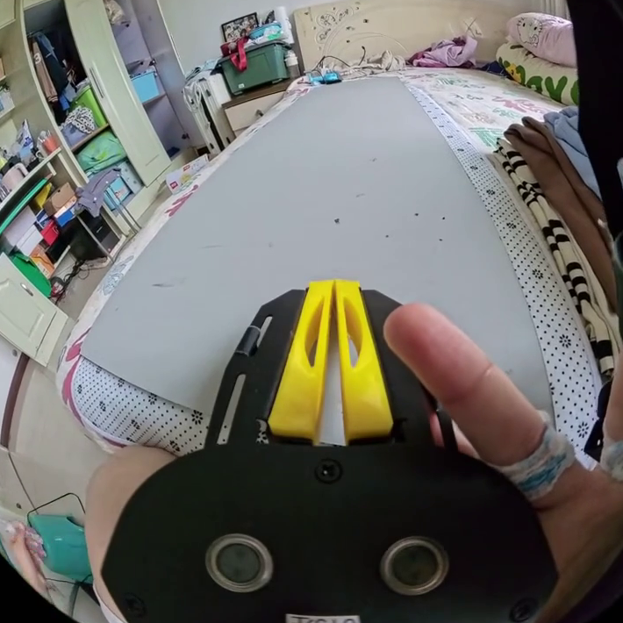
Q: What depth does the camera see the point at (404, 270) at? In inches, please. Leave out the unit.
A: 9.0
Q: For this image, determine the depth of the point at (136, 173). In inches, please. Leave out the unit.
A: 82.2
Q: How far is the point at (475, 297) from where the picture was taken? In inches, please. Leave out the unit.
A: 7.5
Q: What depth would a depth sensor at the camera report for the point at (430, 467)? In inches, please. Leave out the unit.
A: 1.9
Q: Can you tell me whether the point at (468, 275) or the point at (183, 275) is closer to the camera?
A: point at (468, 275)
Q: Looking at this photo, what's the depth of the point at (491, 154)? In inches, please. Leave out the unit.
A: 12.9
